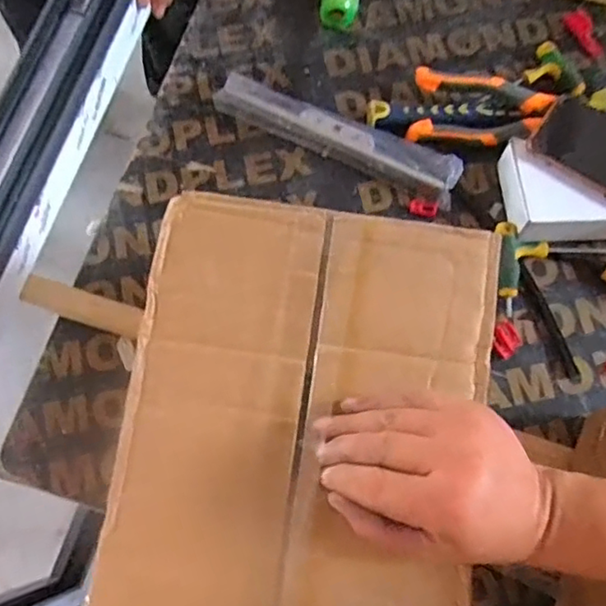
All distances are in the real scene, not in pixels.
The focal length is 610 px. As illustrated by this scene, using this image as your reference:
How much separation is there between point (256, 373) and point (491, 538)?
167 mm

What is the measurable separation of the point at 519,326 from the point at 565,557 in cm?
28.2

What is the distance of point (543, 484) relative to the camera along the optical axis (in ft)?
1.129

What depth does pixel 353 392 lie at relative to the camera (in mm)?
379

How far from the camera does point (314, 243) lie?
1.316 feet

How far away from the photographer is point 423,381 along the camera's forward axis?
380mm

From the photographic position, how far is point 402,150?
0.613m

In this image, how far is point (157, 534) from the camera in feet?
1.203

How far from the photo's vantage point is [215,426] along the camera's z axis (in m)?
0.385

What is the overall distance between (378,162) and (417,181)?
43mm

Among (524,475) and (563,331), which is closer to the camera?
(524,475)

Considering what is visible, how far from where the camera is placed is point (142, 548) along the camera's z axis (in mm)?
363

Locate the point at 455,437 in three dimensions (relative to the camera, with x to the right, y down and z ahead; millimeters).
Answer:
(81, 72, 324)

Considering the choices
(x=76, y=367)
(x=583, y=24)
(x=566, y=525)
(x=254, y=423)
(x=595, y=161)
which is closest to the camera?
(x=566, y=525)

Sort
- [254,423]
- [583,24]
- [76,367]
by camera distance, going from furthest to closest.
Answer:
[583,24] → [76,367] → [254,423]

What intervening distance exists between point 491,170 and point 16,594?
671 mm

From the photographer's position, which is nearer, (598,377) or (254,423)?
(254,423)

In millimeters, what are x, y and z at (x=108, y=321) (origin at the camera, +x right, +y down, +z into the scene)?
(-181, 17, 558)

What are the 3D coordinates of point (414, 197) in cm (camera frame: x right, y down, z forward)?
(11.1, -10.4, 61.1)

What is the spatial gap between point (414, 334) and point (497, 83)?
352mm

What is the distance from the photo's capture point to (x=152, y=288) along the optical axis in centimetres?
40.0

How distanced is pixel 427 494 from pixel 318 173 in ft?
1.277

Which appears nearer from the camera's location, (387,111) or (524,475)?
(524,475)
